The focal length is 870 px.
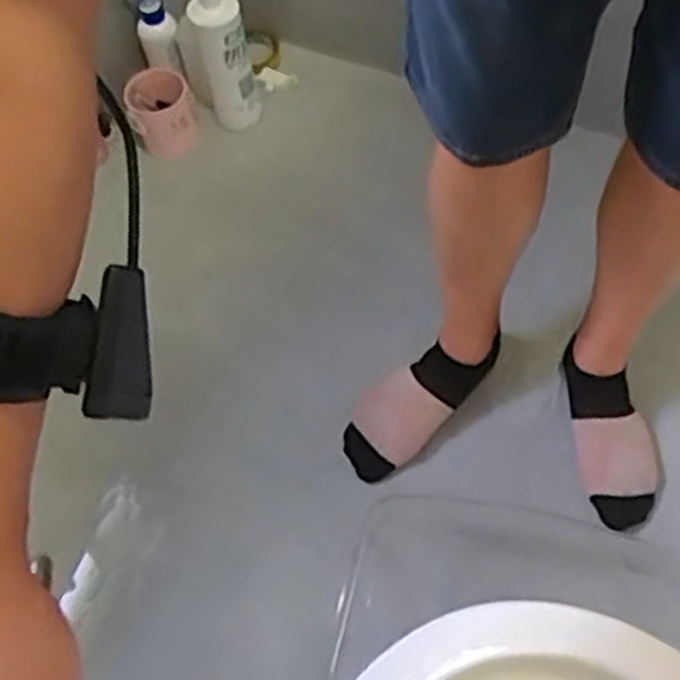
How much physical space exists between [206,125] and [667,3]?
94.3cm

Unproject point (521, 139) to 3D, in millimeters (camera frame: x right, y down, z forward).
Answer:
(163, -180, 750)

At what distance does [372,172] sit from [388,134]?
0.258ft

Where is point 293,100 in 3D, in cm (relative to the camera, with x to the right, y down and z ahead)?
(-7.7, -42.4, 151.4)

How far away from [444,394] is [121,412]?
79.9 cm

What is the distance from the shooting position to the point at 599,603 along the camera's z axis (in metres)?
1.04

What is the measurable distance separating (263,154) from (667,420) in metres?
0.80

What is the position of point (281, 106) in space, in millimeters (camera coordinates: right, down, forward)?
(-98, -409, 1501)

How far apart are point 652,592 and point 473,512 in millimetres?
237

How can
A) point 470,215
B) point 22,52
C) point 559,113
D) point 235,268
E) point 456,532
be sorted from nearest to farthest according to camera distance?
point 22,52, point 559,113, point 470,215, point 456,532, point 235,268

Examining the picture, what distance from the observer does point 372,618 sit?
1.06 metres

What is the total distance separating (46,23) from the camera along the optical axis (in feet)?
1.11

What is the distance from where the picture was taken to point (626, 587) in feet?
3.45

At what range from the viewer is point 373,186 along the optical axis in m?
1.55

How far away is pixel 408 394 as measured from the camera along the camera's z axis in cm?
116.9

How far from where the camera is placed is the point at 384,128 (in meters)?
1.56

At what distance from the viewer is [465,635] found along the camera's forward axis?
0.68 metres

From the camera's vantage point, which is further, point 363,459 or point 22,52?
point 363,459

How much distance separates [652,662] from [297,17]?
1.18 metres

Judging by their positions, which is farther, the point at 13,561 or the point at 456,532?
the point at 456,532

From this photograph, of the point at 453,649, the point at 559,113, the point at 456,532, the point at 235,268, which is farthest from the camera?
the point at 235,268

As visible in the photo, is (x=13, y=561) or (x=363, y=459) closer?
(x=13, y=561)

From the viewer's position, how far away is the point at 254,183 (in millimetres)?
1485
